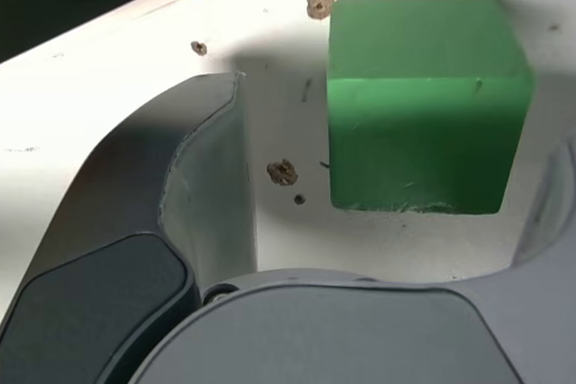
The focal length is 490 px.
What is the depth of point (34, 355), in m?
0.061
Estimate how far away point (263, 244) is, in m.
0.202
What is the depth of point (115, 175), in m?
0.088
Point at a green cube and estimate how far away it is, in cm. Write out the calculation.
Location: (430, 79)
Edge pixels: (328, 104), (529, 104)
Size in the image = 529 − 328 = 201 px
Real size ≈ 3.9 cm
Distance = focal length × real size / size in the image = 490 × 3.9 / 201 = 9.5 cm
